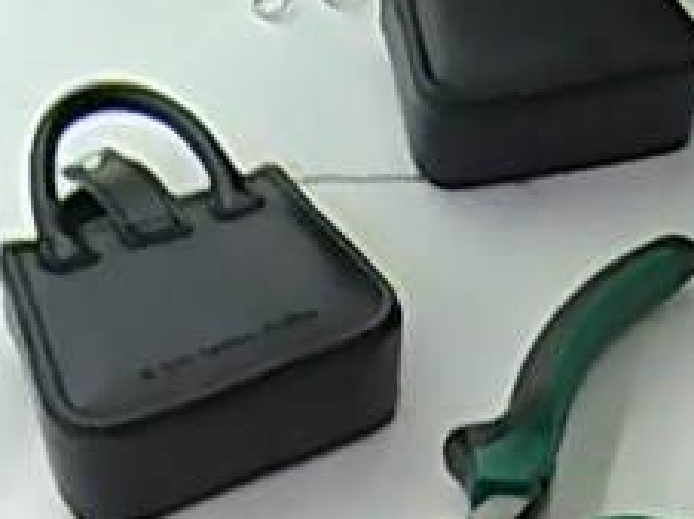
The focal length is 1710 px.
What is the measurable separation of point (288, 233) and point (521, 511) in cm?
8.2

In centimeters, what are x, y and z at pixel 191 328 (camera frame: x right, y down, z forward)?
(-3.2, 1.4, 36.1)

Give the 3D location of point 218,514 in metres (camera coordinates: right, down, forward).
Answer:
(-0.027, 0.055, 0.368)

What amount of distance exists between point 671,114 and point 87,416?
18.0 cm

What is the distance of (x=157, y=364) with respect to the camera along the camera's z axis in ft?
1.155

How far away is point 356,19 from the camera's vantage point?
48.4cm

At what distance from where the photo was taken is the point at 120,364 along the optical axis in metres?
0.353

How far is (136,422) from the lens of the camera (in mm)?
344

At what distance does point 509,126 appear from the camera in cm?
42.7

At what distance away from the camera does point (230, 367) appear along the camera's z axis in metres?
0.353

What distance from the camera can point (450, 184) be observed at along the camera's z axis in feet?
1.448

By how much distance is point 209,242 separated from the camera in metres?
0.382

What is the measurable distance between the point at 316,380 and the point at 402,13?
0.126 metres

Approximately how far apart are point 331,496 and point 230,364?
44 mm

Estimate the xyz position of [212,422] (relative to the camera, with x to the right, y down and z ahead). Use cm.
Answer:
(-2.7, 3.4, 35.5)

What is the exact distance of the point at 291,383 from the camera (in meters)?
0.359

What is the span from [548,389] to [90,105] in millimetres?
132
